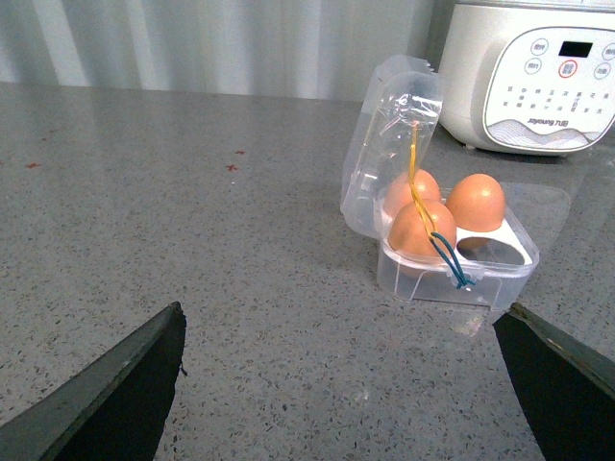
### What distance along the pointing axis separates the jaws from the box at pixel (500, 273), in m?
0.109 m

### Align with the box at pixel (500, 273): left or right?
Right

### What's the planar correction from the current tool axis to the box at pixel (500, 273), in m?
0.107 m to the right; 0.064 m down

